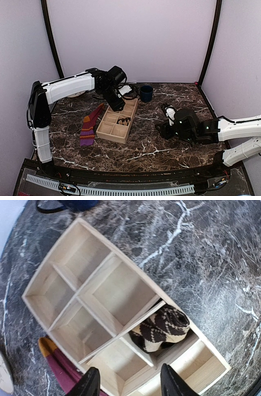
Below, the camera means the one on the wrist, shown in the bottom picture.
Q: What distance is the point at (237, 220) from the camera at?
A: 17 cm.
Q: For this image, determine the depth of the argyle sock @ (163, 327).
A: 15 cm.
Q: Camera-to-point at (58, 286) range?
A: 23 cm.
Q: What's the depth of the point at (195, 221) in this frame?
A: 19 cm.
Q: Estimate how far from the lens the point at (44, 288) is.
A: 22 cm.
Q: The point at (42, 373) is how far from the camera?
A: 26 cm.
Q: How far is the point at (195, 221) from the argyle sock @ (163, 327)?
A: 18 cm.
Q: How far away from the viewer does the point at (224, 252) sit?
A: 19 cm.
